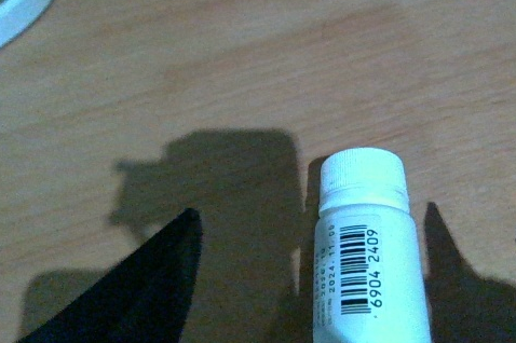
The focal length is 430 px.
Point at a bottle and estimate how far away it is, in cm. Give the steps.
Location: (367, 259)
Endpoints: (314, 258), (420, 258)
Apparent span = 420 - 314 = 106 px
Actual span: about 2.9 cm
Depth = focal length * actual span / apparent span = 430 * 2.9 / 106 = 11.8 cm
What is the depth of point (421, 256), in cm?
13.6
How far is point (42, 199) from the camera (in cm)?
15.3
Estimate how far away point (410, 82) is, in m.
0.176
